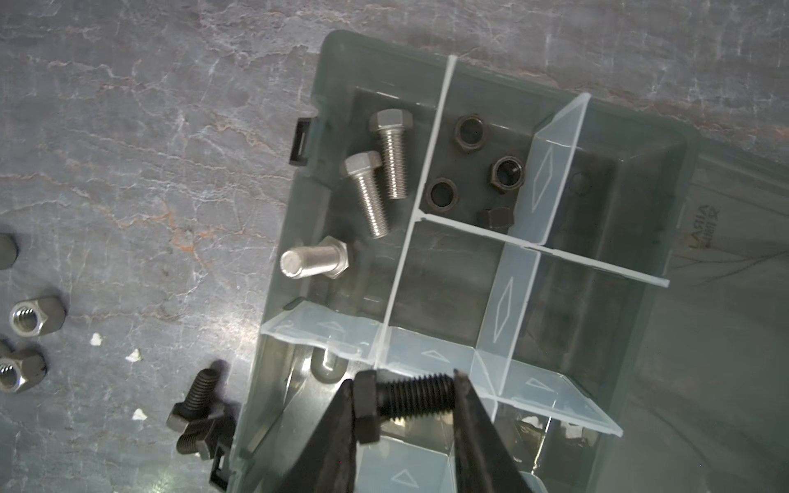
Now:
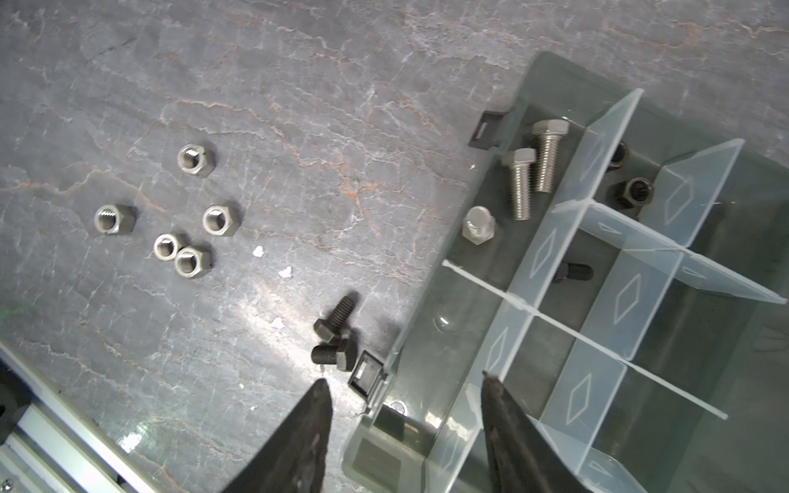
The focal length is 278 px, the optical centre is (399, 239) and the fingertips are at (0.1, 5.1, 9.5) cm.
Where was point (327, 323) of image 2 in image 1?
[181, 409]
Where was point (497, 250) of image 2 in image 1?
[369, 273]
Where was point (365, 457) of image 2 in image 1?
out of view
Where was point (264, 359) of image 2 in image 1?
[134, 458]
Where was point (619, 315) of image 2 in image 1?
[497, 332]
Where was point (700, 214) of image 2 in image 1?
[555, 196]
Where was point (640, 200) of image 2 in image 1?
[511, 184]
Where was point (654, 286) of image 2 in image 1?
[519, 297]
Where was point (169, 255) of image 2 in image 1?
out of view
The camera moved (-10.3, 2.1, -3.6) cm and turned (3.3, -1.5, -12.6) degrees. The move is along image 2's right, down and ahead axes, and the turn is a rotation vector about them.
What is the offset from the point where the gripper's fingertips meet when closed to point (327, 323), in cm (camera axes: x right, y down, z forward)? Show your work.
Same point in image 1: (181, 409)
Lens distortion: small
Without the rotation = (181, 409) rotated by (-3.3, 1.5, 12.6) degrees = (152, 375)
Shift in x = 152 − 327 = -175 px
Pixels from centre = 152 − 399 = -247 px
Depth = (focal length × move right − pixels from centre × move ahead) ÷ shift = (278 × (-10.3) − (-247) × (-3.6)) ÷ (-175) = (-2863.4 − 889.2) ÷ (-175) = -3752.6 ÷ (-175) = 21.4 cm
Right of the camera ≈ -5.6 cm
Down from the camera ≈ 6.0 cm
Offset = (right, down, depth) − fingertips = (-5.6, 6.0, 21.4) − (0.1, 5.1, 9.5) = (-5.7, 0.9, 11.9) cm
Is that point where the fingertips would close? no
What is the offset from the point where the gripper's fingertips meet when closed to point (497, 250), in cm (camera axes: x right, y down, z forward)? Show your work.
Same point in image 1: (369, 273)
Lens distortion: small
Without the rotation = (369, 273) rotated by (-3.3, 1.5, 12.6) degrees = (368, 283)
Shift in x = 368 − 497 = -129 px
Pixels from centre = 368 − 399 = -31 px
Depth = (focal length × move right − pixels from centre × move ahead) ÷ shift = (278 × (-10.3) − (-31) × (-3.6)) ÷ (-129) = (-2863.4 − 111.6) ÷ (-129) = -2975 ÷ (-129) = 23.1 cm
Right of the camera = (x − centre x) × depth ÷ focal length = (497 − 399) × 23.1 ÷ 278 = 8.1 cm
Down from the camera = (y − centre y) × depth ÷ focal length = (250 − 239) × 23.1 ÷ 278 = 0.9 cm
Offset = (right, down, depth) − fingertips = (8.1, 0.9, 23.1) − (0.1, 5.1, 9.5) = (8.0, -4.2, 13.6) cm
Is that point where the fingertips would close? no
